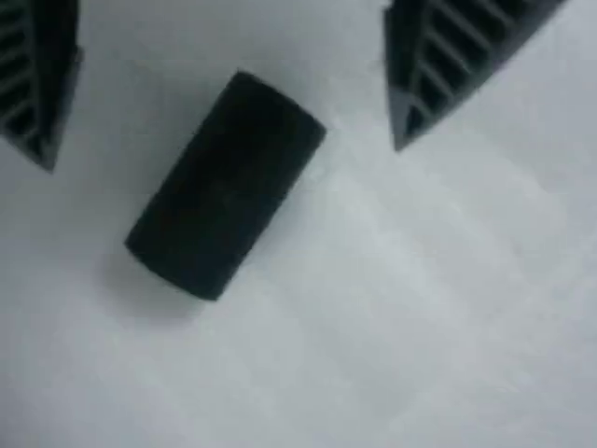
1. How long is the short black sleeve physically? Roughly is fine. Spell it out.
seven centimetres
2. Width across the short black sleeve, please. Roughly is fine. Spell it out.
four centimetres
3. Along the viewing direction, how far away is the short black sleeve? Roughly is fine. Spell it out.
thirteen centimetres
